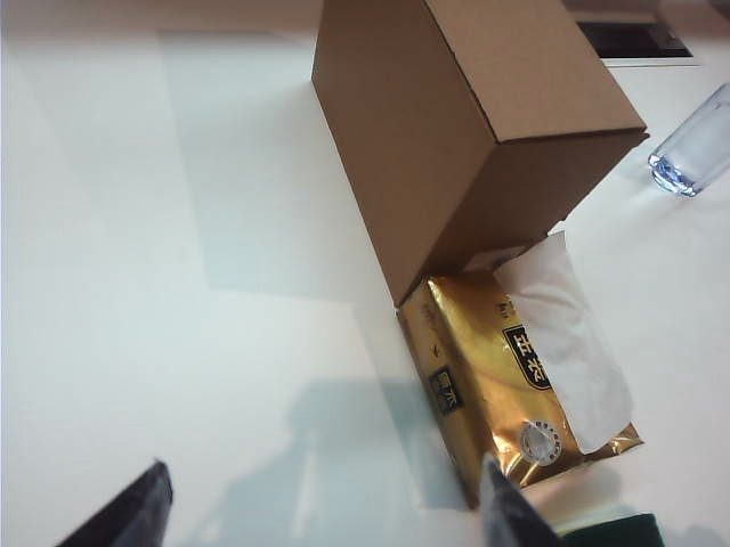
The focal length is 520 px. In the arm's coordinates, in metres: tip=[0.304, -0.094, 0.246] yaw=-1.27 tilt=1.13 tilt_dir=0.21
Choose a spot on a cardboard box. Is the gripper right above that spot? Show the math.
Cardboard box: pixel (468, 127)
Going straight down, the gripper lands: below the image
Gap right in the image ≈ 0.062 m
Gap up in the image ≈ 0.179 m
Image right, in the arm's axes = (cos(yaw), sin(yaw)) = (cos(-1.27), sin(-1.27)) = (0.296, -0.955)
Image up, in the arm's axes = (-sin(yaw), cos(yaw)) = (0.955, 0.296)
Move = gap right × image right + gap up × image up = 0.062 × (0.296, -0.955) + 0.179 × (0.955, 0.296) = (0.189, -0.006) m
Goal = tip + move = (0.304, -0.094) + (0.189, -0.006) = (0.493, -0.100) m
Distance to move = √(0.189² + (-0.006)²) = 0.189 m
Lined up (within 0.02 m)? 0.189 ≥ 0.02, so no
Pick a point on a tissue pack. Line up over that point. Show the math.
Tissue pack: pixel (513, 389)
Going straight down, the gripper lands: below the image
Gap right in the image ≈ 0.124 m
Gap up in the image ≈ 0.096 m
Image right, in the arm's axes = (cos(yaw), sin(yaw)) = (cos(-1.27), sin(-1.27)) = (0.296, -0.955)
Image up, in the arm's axes = (-sin(yaw), cos(yaw)) = (0.955, 0.296)
Move = gap right × image right + gap up × image up = 0.124 × (0.296, -0.955) + 0.096 × (0.955, 0.296) = (0.128, -0.090) m
Goal = tip + move = (0.304, -0.094) + (0.128, -0.090) = (0.432, -0.184) m
Distance to move = √(0.128² + (-0.090)²) = 0.156 m
Lined up to begin with (within 0.02 m)? 0.156 ≥ 0.02, so no
